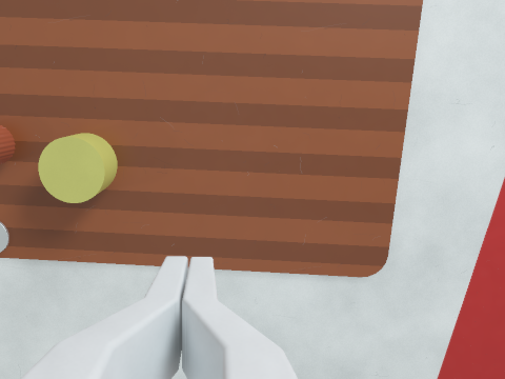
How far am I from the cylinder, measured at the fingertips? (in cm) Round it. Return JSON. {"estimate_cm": 13}
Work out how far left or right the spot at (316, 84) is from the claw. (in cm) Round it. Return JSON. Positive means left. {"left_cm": -7}
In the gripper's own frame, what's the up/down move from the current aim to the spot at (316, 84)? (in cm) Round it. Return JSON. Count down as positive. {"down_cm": -7}
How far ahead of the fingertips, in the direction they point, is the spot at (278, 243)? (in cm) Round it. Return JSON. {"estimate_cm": 13}
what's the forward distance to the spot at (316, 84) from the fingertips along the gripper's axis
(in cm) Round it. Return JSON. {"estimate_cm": 13}
